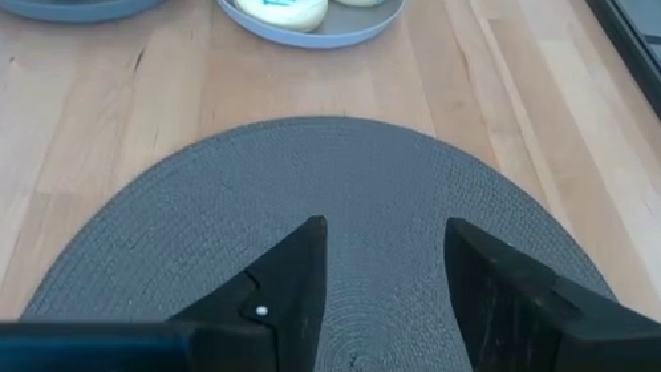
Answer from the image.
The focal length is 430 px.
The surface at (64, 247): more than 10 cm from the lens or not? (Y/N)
Y
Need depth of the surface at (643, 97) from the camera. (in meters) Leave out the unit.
0.411
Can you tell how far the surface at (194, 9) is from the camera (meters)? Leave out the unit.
0.381
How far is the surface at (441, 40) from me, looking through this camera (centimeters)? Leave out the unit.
41.1
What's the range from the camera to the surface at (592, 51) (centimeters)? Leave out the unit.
44.1
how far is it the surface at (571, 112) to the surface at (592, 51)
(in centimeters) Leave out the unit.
11.1
